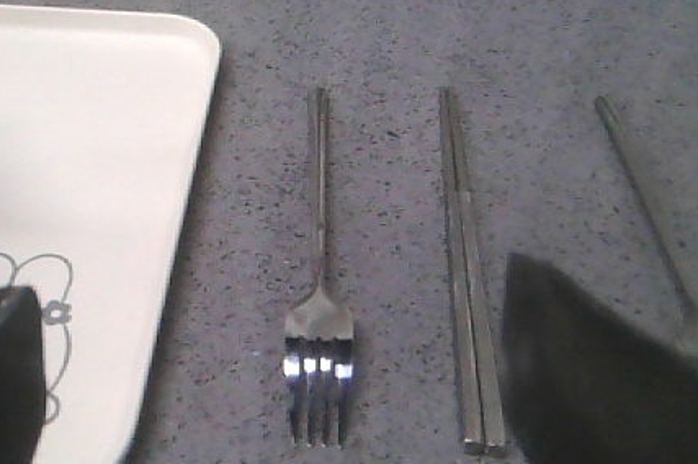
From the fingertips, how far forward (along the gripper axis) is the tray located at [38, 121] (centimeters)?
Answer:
25.8 centimeters
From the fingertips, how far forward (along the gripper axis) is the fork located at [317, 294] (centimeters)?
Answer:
15.8 centimeters
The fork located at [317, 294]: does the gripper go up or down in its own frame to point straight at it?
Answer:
down
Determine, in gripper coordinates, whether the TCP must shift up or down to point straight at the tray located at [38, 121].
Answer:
down
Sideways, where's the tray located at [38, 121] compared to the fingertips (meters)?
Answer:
left: 0.111 meters
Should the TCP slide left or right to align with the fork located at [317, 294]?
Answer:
right
